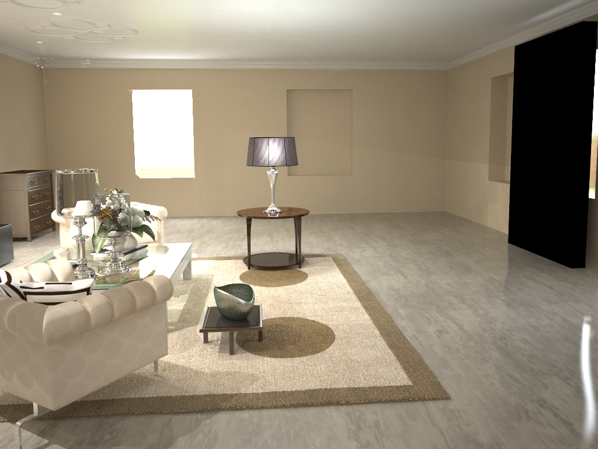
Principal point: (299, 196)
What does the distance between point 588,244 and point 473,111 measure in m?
2.96

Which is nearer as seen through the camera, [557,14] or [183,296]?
[183,296]

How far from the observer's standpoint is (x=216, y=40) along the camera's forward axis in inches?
245

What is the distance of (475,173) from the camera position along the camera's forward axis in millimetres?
7238

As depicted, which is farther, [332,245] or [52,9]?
[332,245]

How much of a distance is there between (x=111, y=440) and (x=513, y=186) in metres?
4.85

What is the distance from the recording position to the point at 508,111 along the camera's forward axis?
674cm

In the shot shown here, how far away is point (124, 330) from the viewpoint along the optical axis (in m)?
2.20

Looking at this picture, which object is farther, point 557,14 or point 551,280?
point 557,14

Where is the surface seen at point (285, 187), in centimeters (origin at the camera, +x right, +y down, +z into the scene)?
(-22, -15, 814)

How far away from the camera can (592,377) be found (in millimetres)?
2509

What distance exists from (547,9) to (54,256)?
6884 millimetres

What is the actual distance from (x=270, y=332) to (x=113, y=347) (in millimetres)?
1158

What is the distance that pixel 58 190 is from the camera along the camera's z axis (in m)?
3.04

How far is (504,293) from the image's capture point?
3.88 m

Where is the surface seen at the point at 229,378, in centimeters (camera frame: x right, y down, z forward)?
(-34, 88, 251)

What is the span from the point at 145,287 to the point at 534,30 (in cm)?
512

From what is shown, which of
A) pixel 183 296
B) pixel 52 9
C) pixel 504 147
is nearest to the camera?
pixel 183 296

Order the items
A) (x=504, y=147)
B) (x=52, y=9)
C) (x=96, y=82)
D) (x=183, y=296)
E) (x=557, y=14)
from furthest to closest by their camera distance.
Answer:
(x=96, y=82), (x=504, y=147), (x=557, y=14), (x=52, y=9), (x=183, y=296)

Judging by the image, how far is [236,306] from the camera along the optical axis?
2.80 meters

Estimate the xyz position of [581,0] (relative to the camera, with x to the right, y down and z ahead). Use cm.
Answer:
(249, -173, 456)

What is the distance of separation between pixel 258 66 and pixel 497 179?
12.6 feet

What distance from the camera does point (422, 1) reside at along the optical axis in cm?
456
